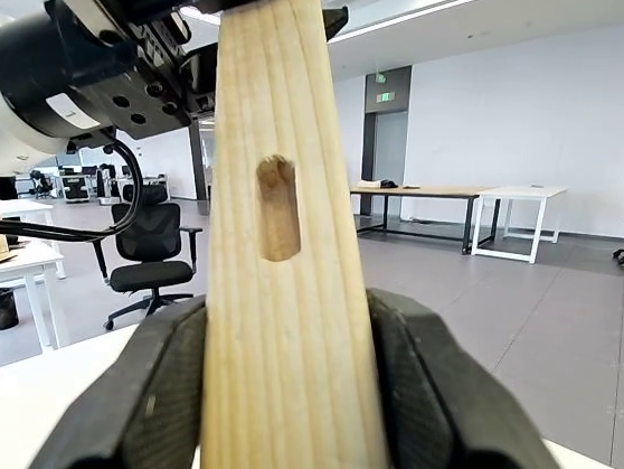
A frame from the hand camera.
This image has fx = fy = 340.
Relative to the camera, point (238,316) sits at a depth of 8.0 cm.
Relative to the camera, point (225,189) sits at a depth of 9.6 cm.
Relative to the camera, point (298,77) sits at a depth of 10.9 cm.
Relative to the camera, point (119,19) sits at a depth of 12.5 cm.
